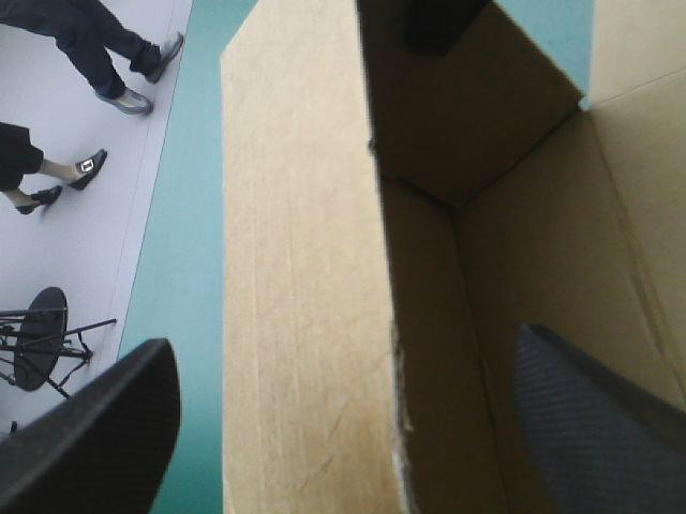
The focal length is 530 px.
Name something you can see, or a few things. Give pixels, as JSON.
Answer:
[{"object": "box", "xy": [301, 269]}]

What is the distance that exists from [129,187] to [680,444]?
9.133ft

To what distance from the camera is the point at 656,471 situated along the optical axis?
0.226 ft

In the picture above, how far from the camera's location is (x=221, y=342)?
495 mm

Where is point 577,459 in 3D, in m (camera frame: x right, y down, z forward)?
(0.041, 0.039, 0.092)

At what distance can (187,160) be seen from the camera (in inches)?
24.77

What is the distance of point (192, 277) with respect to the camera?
556 millimetres

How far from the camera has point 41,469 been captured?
2.76 inches

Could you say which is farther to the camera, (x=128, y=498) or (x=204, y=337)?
(x=204, y=337)

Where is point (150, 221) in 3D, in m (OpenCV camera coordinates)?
(-0.228, -0.012, 0.646)

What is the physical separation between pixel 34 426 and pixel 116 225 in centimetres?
272.1

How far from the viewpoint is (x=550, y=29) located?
0.361 meters

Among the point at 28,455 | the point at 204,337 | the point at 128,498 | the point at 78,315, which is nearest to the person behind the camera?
the point at 28,455

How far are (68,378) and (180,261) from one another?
2219 millimetres

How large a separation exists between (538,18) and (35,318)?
9.622 ft

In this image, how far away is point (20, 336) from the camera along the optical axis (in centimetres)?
260.7

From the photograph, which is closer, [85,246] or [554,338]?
[554,338]

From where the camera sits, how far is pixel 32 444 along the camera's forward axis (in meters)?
0.077
